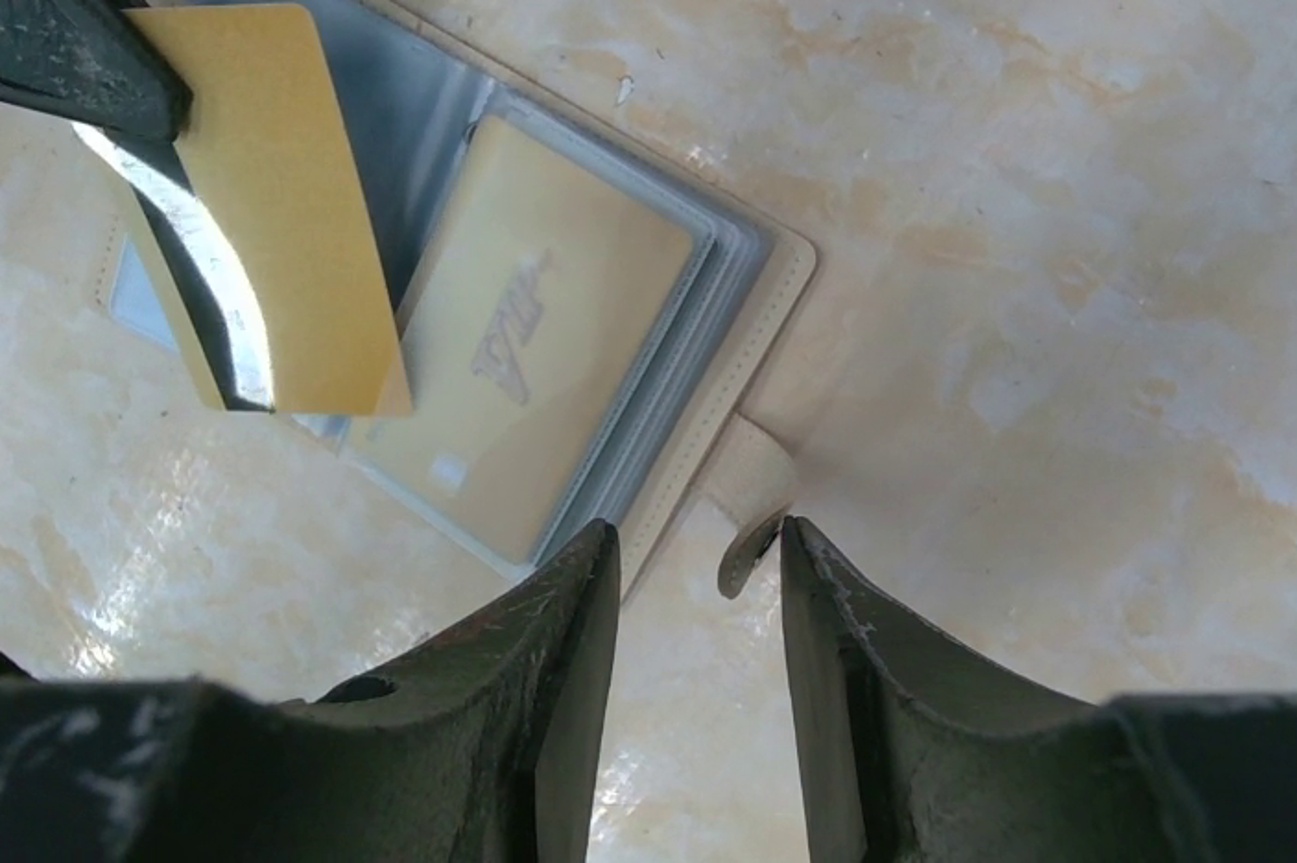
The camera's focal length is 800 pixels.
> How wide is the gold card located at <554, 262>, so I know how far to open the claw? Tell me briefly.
Around 5.3 centimeters, I'd say.
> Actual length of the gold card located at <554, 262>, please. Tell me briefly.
Maybe 8.4 centimeters.
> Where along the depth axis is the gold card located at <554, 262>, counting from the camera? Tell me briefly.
Depth: 16.8 centimeters.
